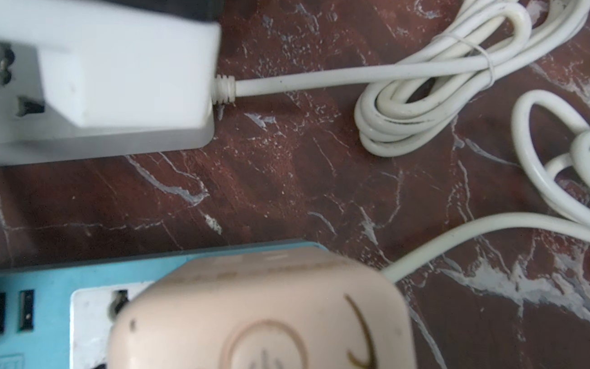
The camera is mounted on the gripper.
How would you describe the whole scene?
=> A white power strip and a blue one lie on a dark reddish-brown surface with pale marble-like veins. A pinkish, rounded-square object with a round button-like mark sits over the blue strip, and a white block sits on the other. Off-white cables run across the right side, one of them bundled up with a tie.
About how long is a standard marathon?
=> About 42.2 kilometres
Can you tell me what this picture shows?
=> It shows two power strips, one white and one blue, on a dark reddish marbled surface, with a pale pinkish plug-like object and white cables.
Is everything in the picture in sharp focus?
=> No, the nearest objects look blurry.
Let me know the depth of the beige plug at (258, 350). Tell me briefly.
=> Close to 5.2 cm.
